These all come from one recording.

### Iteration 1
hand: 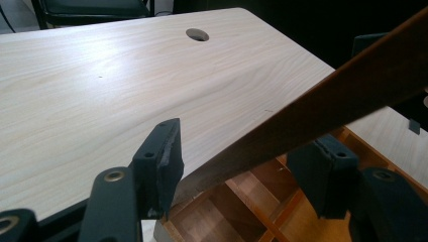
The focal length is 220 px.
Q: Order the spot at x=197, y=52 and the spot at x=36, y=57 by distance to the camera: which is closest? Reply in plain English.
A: The spot at x=36, y=57 is nearer the lens.
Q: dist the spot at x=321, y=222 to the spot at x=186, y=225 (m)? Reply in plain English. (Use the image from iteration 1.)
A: I get 0.155 meters.

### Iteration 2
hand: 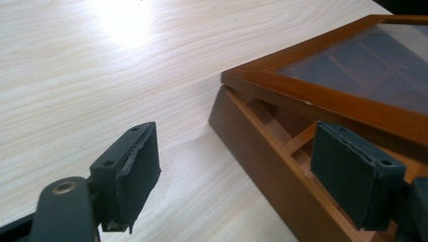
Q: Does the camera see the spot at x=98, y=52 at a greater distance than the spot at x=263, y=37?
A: no
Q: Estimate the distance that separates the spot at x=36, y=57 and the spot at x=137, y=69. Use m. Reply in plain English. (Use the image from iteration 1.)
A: 0.129 meters or so.
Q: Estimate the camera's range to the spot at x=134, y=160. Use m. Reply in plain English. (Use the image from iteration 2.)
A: About 0.068 meters from the camera.
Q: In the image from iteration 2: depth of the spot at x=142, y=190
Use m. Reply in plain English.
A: Depth: 0.075 meters.
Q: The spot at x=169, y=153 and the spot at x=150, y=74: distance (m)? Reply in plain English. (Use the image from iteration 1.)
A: About 0.281 meters apart.
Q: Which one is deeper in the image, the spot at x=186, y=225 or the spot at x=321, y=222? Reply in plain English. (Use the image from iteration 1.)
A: That would be the spot at x=321, y=222.
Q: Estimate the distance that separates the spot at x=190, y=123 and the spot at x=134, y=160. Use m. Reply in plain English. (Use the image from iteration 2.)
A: My estimate is 0.137 meters.
